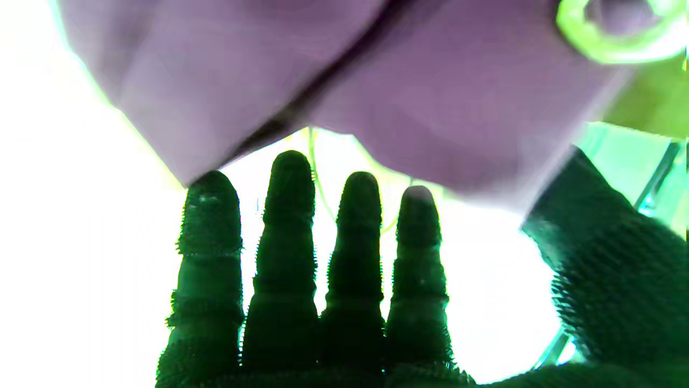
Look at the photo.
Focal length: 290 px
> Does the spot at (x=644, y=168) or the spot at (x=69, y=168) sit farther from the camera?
The spot at (x=644, y=168)
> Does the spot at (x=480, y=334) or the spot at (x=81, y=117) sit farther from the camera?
The spot at (x=480, y=334)
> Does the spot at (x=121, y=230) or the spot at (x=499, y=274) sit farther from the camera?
The spot at (x=499, y=274)
